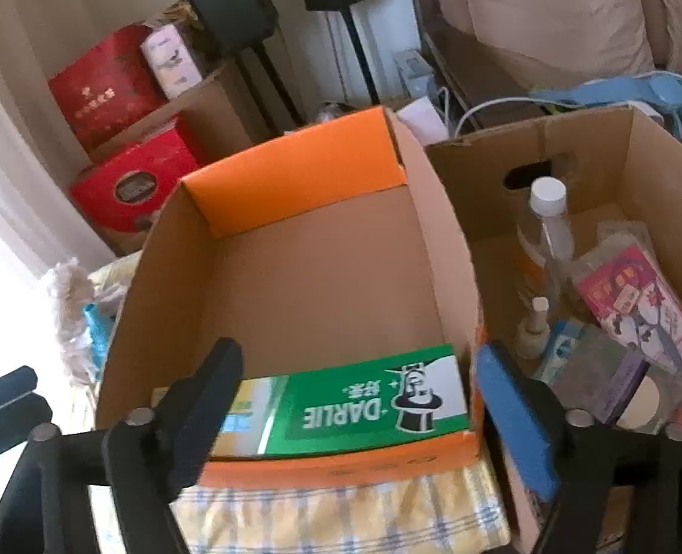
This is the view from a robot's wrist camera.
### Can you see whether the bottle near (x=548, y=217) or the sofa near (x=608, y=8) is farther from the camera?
sofa

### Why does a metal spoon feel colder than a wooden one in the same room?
Metal conducts heat away from your hand faster than wood does.

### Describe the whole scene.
Two open cardboard boxes sit side by side in a room, one holding a green toothpaste carton and the other holding bottles and assorted packages. Red boxes are stacked behind them near a pale curtain, and part of a cushioned seat is at the upper right. Dark gripper fingers reach in from the bottom of the view.

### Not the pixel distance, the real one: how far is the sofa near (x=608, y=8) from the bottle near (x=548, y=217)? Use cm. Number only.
81.0

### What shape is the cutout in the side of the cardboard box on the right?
It is an elongated oval.

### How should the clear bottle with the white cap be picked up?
Grip it gently around its body and lift it straight up, keeping it upright so nothing spills.

